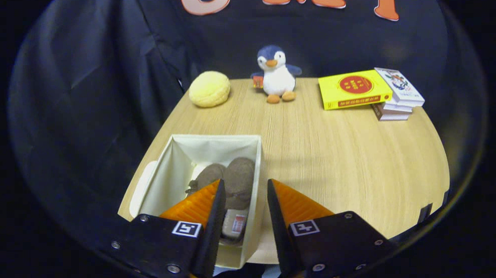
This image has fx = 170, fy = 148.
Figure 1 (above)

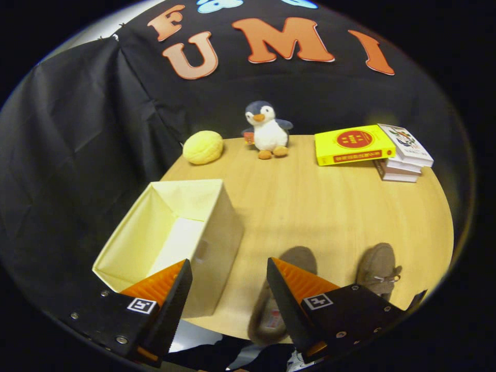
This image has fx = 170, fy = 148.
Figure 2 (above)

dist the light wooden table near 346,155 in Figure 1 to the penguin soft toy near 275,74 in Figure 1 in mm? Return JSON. {"estimate_mm": 377}
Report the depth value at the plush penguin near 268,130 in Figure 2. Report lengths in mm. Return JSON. {"estimate_mm": 514}
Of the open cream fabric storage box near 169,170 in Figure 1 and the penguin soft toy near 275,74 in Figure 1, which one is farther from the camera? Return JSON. {"estimate": "penguin soft toy"}
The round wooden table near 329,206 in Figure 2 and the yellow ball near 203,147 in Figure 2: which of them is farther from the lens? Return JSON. {"estimate": "yellow ball"}
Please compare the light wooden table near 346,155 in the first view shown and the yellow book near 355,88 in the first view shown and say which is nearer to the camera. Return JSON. {"estimate": "light wooden table"}
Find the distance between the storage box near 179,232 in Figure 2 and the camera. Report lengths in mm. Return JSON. {"estimate_mm": 415}
